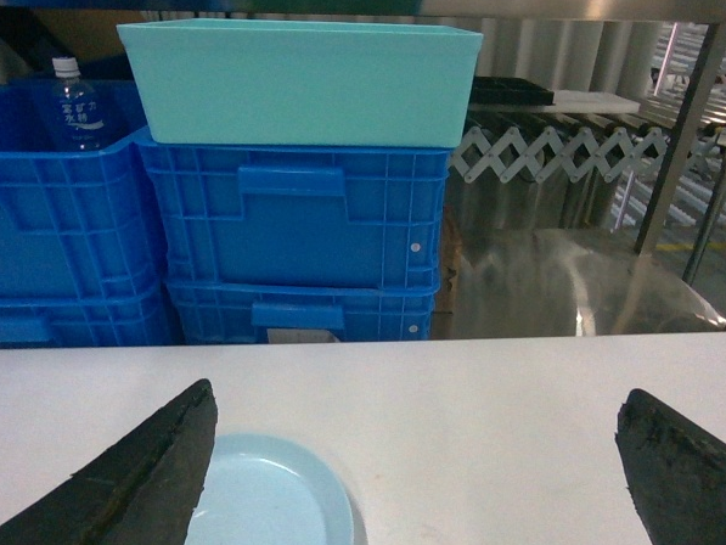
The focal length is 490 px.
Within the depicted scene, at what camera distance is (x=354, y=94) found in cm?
45.4

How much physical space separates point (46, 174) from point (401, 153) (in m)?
0.332

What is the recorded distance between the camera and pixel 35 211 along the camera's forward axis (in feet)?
1.556

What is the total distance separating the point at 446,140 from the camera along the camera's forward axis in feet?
1.568

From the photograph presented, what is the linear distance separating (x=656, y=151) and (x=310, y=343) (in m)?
1.284

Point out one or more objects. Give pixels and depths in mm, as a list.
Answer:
- blue tray [274, 510]: 358 mm
- folding barrier [524, 152]: 1333 mm

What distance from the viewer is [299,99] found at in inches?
17.97

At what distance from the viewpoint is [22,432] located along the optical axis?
0.429 meters

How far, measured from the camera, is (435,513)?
360 millimetres

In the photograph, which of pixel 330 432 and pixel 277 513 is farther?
pixel 330 432

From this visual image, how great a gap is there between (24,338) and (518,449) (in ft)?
1.709

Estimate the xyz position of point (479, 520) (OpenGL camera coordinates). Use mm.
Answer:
(88, -187, -358)

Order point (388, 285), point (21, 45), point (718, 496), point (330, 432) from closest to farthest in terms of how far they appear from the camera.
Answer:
point (718, 496) → point (330, 432) → point (388, 285) → point (21, 45)

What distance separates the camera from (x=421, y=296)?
21.98 inches

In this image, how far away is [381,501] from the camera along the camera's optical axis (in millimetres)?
369

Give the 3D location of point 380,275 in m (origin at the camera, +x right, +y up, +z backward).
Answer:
(0.019, -0.004, -0.555)

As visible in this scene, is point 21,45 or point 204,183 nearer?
point 204,183
